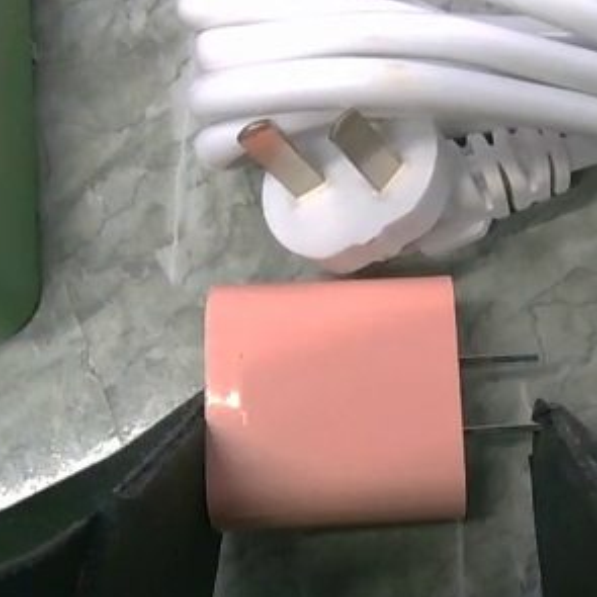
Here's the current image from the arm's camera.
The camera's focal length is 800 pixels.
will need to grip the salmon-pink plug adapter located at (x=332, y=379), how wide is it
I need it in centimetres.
My estimate is 4.1 centimetres.

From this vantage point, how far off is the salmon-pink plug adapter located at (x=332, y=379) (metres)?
Roughly 0.130 metres.

